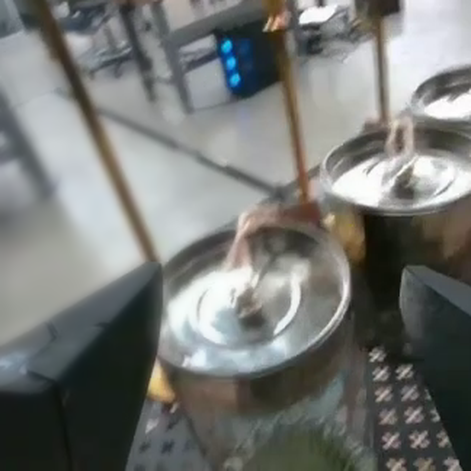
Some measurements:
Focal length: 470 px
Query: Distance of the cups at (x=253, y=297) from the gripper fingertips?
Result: 5.7 cm
